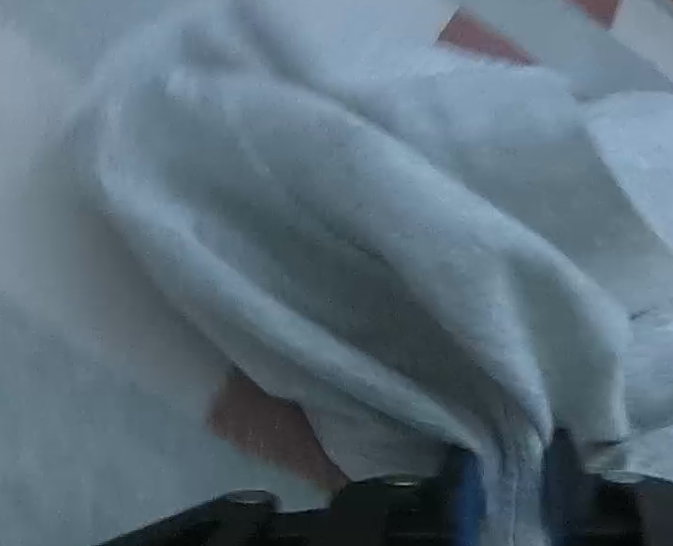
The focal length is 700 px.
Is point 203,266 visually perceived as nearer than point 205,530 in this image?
No

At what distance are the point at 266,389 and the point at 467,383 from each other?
1.86 inches

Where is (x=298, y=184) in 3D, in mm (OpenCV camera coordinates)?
(-9, -19, 148)

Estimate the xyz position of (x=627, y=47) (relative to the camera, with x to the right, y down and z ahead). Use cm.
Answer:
(14.2, -11.7, 31.6)

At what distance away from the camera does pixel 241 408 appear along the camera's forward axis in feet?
0.53

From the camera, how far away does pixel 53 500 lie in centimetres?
14.0

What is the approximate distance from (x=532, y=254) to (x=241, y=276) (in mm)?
62

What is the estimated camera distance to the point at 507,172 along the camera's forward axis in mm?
162

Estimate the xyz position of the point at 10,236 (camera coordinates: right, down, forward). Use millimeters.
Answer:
(-82, -10, 160)

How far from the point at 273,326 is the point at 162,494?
4.7cm

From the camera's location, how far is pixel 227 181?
0.15m

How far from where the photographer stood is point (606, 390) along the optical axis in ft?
0.44

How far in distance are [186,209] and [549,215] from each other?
0.09 metres

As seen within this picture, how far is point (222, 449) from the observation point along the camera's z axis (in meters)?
0.16

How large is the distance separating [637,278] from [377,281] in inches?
2.51

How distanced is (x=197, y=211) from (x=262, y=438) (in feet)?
0.18

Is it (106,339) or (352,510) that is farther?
(106,339)

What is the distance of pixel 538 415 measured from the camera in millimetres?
131

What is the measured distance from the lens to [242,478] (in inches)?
6.25

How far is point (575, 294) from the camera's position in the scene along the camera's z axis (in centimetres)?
13.7

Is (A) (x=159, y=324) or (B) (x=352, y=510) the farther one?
(A) (x=159, y=324)
